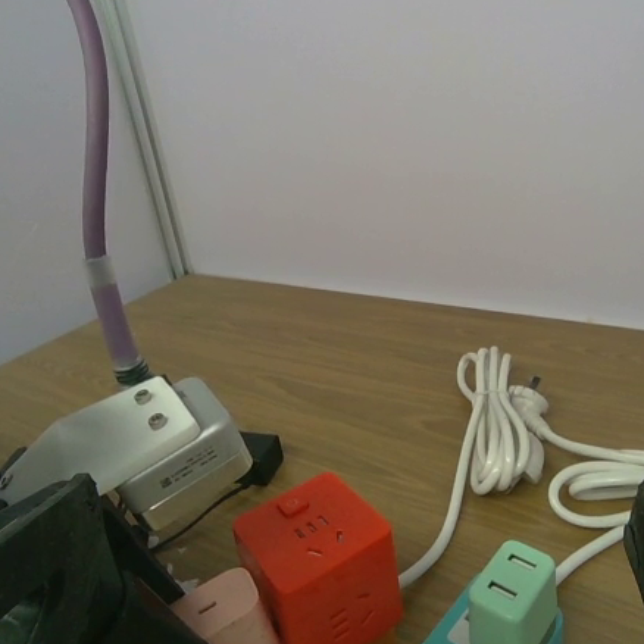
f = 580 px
Suppose a hand passes sideways just in front of the lens, blocking the pink plug earlier than the red cube located at x=328, y=563. From which side, right or left, did it enter?
Left.
After rotating this photo by 180 degrees, is the pink plug to the left or right of the red cube located at x=328, y=563?
Right.
